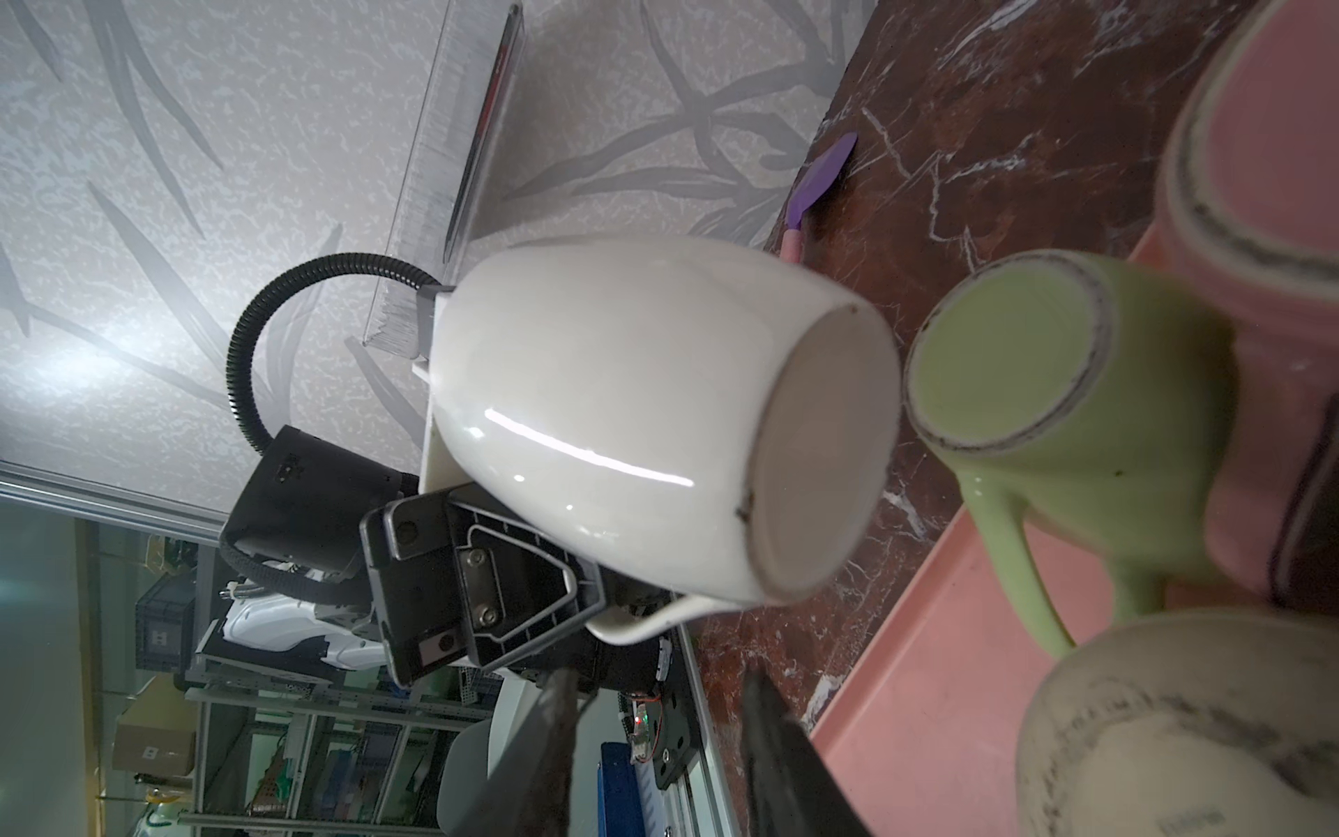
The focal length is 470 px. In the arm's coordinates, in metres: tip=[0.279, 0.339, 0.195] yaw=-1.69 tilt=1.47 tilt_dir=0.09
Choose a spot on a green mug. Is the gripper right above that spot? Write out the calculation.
Green mug: at (1071, 373)
Going straight down, the gripper lands at: (1172, 805)
Error right in the picture ≈ 0.076 m, after correcting for the viewing angle (in raw pixels, the point is left of the landing spot)
Error up in the picture ≈ 0.054 m
Picture right, in the arm's axes = (cos(yaw), sin(yaw)) = (cos(-1.69), sin(-1.69)) = (-0.119, -0.993)
Picture up, in the arm's axes = (-sin(yaw), cos(yaw)) = (0.993, -0.119)
Move = error right · picture right + error up · picture up = 0.076 · (-0.119, -0.993) + 0.054 · (0.993, -0.119) = (0.045, -0.082) m
New position = tip + move = (0.279, 0.339) + (0.045, -0.082) = (0.324, 0.257) m
Length of the move = √(0.045² + (-0.082)²) = 0.094 m
Lined up (within 0.02 m)? 0.094 ≥ 0.02, so no
